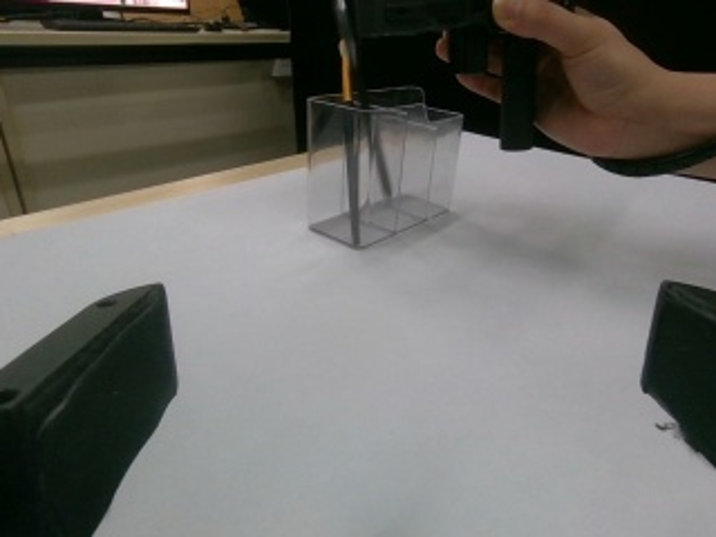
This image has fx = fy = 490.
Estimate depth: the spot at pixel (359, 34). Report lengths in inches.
12.3 inches.

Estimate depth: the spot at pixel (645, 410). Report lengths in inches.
8.9 inches.

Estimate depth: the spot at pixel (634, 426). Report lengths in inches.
8.5 inches.

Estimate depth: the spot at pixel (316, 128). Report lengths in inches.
13.7 inches.

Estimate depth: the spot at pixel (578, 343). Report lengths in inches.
10.7 inches.

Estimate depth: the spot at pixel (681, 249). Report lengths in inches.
15.4 inches.

